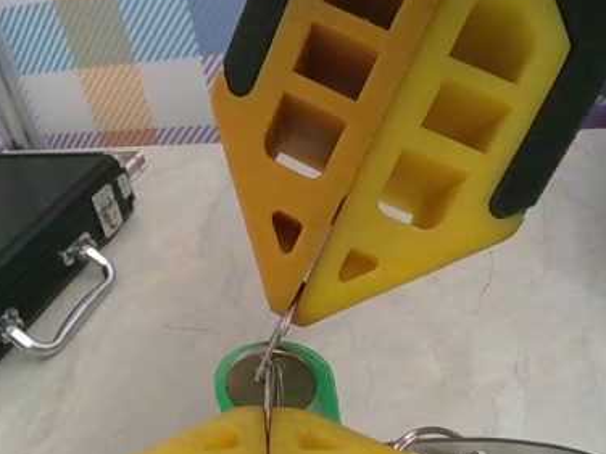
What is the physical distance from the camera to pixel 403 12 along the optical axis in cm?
8.9

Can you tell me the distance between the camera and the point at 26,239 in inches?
17.88

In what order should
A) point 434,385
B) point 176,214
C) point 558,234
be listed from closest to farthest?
point 434,385 → point 558,234 → point 176,214

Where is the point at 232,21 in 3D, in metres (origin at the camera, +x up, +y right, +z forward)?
(0.233, -0.080, 0.706)

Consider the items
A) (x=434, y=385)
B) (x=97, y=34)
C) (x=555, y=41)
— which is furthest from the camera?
(x=97, y=34)

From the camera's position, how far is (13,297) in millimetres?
438

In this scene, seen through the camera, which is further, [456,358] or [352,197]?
[456,358]

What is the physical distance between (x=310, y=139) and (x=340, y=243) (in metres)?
0.018

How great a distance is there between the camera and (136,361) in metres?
0.419

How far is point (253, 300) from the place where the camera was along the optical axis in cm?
45.5

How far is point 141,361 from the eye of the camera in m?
0.419

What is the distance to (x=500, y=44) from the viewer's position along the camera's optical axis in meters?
0.094

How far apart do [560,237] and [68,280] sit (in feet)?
1.231

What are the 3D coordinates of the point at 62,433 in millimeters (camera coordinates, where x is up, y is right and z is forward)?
(-125, -145, 375)

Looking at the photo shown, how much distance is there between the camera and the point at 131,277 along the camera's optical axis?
1.651 ft

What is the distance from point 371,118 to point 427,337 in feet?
1.065

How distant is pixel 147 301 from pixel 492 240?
408 millimetres

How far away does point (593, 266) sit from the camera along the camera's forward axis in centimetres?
43.3

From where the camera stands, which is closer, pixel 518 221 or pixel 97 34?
pixel 518 221

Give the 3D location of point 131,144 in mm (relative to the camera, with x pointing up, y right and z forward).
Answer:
(111, -231, 834)

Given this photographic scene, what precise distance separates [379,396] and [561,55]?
0.301 meters

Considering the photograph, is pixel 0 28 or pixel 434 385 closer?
pixel 434 385

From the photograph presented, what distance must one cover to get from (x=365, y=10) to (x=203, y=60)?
67.5 cm
